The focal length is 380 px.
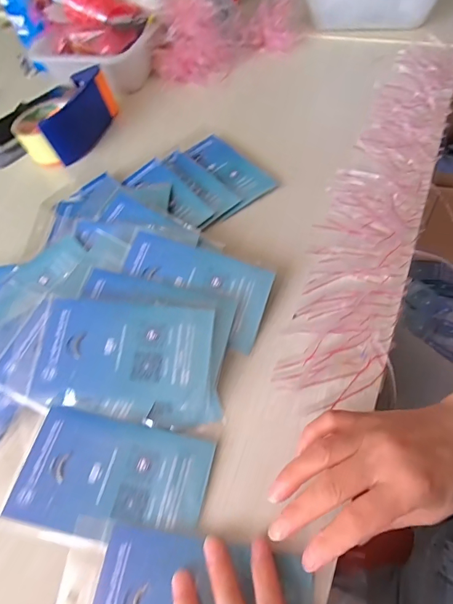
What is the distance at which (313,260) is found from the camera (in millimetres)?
373

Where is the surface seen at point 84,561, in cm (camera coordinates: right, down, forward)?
(-9.4, 17.3, 24.9)

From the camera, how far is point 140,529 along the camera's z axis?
25.5 centimetres

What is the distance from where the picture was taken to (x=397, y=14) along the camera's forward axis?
0.593 metres

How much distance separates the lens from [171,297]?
1.083 ft

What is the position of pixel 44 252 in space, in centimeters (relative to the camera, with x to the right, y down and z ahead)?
(-18.8, -5.1, 40.1)

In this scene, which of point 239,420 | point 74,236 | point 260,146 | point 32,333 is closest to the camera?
point 239,420

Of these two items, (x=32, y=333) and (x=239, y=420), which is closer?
(x=239, y=420)

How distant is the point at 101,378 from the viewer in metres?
0.297

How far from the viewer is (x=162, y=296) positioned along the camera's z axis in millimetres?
331

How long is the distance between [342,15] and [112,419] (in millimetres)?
701

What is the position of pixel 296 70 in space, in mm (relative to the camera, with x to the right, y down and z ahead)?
(121, -393, 648)

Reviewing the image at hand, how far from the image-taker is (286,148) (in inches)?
31.05

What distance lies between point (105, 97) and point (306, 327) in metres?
0.452

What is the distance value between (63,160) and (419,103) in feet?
1.551

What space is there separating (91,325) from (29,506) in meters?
0.137

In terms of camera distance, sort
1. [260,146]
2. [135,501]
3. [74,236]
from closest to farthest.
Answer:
1. [135,501]
2. [74,236]
3. [260,146]

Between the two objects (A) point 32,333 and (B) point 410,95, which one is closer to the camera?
(A) point 32,333

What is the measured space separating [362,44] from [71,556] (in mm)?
756

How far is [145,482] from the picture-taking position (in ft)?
0.893

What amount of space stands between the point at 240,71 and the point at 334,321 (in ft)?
1.763

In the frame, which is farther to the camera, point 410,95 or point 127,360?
point 410,95

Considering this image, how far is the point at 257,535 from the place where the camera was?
0.248m
